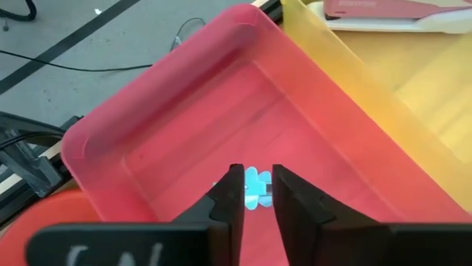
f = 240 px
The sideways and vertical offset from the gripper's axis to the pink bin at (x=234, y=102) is 14 millimeters left and 5 millimeters up.
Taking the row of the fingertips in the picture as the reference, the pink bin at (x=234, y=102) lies above it.
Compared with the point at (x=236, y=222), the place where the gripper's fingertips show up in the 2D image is higher.
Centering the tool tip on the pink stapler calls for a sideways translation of 147 millimeters right.
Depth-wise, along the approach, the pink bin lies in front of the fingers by 139 millimeters.
